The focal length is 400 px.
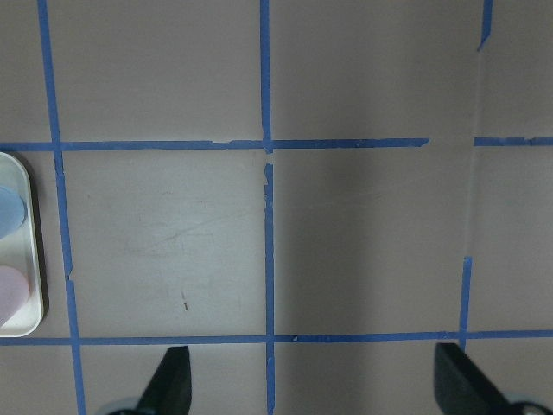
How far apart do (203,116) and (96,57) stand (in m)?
0.13

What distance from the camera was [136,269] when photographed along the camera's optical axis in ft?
1.56

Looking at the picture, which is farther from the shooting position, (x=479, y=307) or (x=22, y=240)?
(x=479, y=307)

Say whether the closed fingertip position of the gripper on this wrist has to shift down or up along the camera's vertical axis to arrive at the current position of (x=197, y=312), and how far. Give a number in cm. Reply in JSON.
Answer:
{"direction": "down", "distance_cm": 6.8}

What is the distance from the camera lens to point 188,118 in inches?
17.69

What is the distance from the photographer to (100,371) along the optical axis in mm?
498

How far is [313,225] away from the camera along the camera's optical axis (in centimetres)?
47.2

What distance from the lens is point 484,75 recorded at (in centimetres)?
44.7

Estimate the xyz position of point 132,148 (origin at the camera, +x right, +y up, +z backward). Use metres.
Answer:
(-0.166, 0.069, -0.454)

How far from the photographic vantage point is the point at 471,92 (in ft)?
1.48

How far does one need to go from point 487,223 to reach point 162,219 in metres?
0.38

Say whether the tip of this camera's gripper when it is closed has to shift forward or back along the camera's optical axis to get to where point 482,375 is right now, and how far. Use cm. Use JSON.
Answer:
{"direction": "back", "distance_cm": 4.0}

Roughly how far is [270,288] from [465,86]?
321 millimetres

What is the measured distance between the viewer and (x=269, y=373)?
0.50 m

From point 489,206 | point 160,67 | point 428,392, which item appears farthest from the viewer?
point 428,392

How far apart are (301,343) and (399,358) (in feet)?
0.41

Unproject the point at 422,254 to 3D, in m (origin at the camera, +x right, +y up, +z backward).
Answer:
(0.171, -0.055, -0.480)

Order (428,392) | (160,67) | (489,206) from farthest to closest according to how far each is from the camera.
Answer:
(428,392) > (489,206) > (160,67)

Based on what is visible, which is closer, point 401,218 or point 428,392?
point 401,218

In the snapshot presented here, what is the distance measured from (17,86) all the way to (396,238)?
1.514ft

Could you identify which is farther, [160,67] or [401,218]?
[401,218]

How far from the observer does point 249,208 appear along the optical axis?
0.47m

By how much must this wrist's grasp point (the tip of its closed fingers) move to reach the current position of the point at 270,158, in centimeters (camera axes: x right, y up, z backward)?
(-2.2, 11.5, -29.8)

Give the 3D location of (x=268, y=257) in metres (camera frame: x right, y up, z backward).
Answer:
(-0.013, -0.057, -0.478)

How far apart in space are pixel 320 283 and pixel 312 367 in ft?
0.36

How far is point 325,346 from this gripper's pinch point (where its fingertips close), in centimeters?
35.9

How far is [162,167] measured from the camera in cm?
45.8
